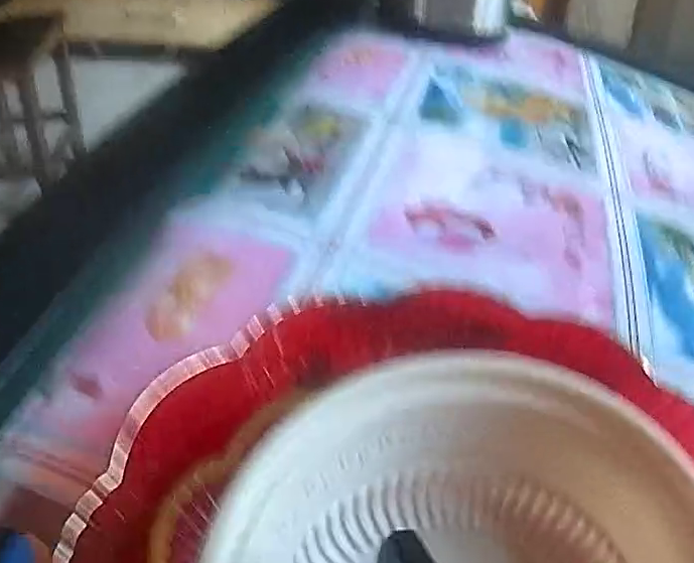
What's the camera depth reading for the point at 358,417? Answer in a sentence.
The point at 358,417 lies at roughly 6.2 inches from the camera.
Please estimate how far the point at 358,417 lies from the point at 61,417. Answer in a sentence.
Taking depth into account, the point at 358,417 and the point at 61,417 are 4.2 inches apart.
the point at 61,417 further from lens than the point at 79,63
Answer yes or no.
No.
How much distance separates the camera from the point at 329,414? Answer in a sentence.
The distance between the lens and the point at 329,414 is 6.0 inches.
